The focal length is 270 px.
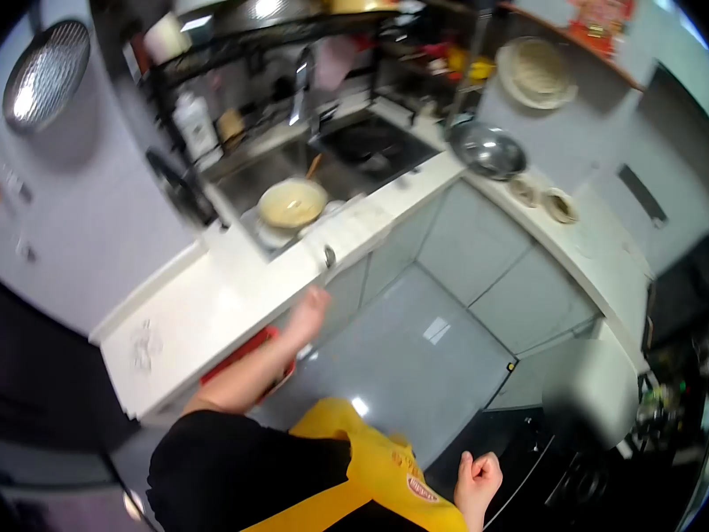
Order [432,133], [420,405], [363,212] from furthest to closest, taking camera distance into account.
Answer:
[420,405], [432,133], [363,212]

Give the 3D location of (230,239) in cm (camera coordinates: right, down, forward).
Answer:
(-34.4, -7.6, 70.5)

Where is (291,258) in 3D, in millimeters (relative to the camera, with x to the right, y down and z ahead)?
(-161, -19, 691)

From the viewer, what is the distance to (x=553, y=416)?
0.670 metres

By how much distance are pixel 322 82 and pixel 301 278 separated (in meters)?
0.706

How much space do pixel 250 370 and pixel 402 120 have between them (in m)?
1.066

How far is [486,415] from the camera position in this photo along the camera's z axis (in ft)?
3.597

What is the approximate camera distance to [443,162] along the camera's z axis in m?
0.909

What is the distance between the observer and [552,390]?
0.772 m

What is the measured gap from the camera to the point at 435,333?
1.493m

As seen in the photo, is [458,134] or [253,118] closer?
[253,118]

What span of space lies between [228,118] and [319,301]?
1.972 feet

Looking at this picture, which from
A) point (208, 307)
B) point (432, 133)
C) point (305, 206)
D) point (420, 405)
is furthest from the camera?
point (420, 405)

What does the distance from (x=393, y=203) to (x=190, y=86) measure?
663 mm

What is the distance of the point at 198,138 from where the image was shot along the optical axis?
0.595 meters

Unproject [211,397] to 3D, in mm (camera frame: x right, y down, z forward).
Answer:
(-211, 191, 327)

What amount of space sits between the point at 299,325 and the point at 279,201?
0.500 metres

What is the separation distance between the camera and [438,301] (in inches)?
60.06

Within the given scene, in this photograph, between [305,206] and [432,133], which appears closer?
[305,206]

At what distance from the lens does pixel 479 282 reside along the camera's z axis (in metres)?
1.319

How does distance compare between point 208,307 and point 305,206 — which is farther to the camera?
point 305,206

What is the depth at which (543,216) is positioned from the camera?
842mm

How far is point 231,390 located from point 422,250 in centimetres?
131.7
